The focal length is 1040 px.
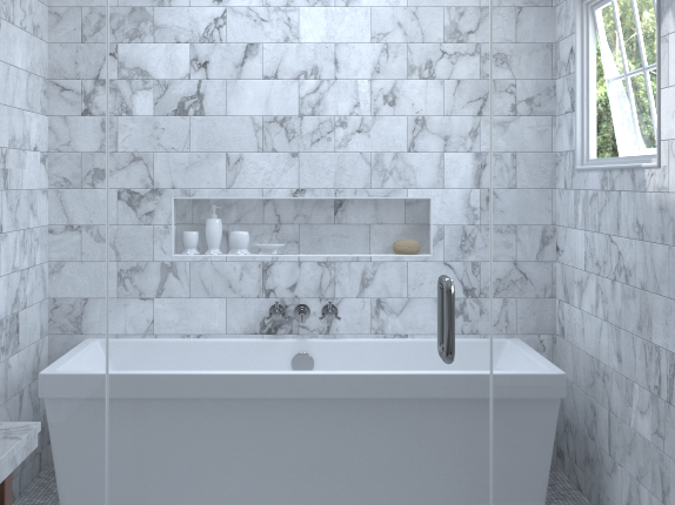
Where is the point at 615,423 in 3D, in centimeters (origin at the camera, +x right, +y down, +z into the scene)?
(145, 88, 556)

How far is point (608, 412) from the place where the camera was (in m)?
5.64

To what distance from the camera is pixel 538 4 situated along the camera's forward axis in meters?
7.10

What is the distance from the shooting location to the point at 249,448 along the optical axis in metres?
5.26

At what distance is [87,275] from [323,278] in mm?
1445

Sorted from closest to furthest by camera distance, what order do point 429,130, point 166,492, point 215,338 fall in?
point 166,492
point 215,338
point 429,130

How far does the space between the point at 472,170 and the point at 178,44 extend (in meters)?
2.11

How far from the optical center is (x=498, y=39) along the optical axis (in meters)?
6.97

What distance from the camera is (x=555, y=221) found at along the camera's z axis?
6.61 meters

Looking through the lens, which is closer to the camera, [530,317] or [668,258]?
[668,258]

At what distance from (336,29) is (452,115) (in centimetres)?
97

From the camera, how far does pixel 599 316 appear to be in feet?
19.3

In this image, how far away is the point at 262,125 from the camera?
21.7ft

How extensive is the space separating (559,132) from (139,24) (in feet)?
9.44

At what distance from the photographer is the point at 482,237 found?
648cm

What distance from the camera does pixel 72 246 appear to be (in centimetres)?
641

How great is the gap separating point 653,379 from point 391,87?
2.55 metres

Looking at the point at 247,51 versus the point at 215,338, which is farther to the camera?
the point at 247,51

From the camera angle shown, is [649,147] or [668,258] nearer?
[668,258]

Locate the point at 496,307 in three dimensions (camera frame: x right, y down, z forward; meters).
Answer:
(0.96, 0.33, 6.36)

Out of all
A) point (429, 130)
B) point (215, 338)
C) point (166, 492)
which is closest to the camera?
point (166, 492)

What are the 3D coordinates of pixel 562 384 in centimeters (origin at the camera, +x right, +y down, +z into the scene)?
(118, 69, 556)

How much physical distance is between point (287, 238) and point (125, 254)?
100 cm
